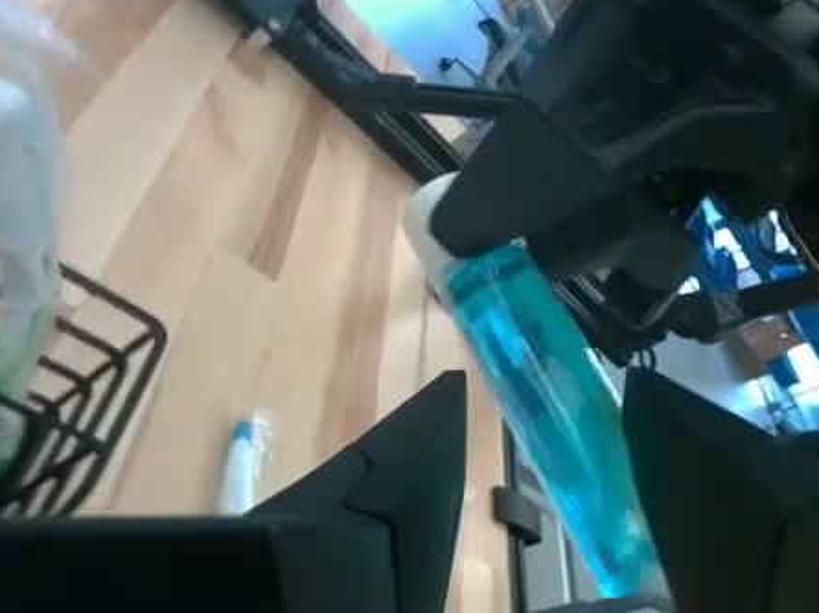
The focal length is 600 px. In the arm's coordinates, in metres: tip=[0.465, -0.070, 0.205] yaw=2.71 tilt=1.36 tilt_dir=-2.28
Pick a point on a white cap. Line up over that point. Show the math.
White cap: pixel (433, 256)
Where the gripper would land: (536, 398)
Gap right in the image: about -0.021 m
Gap up in the image: about 0.030 m
Image right, in the arm's axes = (cos(yaw), sin(yaw)) = (cos(2.71), sin(2.71)) = (-0.908, 0.418)
Image up, in the arm's axes = (-sin(yaw), cos(yaw)) = (-0.418, -0.908)
Move = gap right * image right + gap up * image up = -0.021 * (-0.908, 0.418) + 0.030 * (-0.418, -0.908) = (0.007, -0.036) m
Goal = tip + move = (0.465, -0.070) + (0.007, -0.036) = (0.472, -0.106) m
Length of the move = sqrt(0.007^2 + (-0.036)^2) = 0.037 m
Lined up to begin with (within 0.02 m)? 0.037 >= 0.02, so no
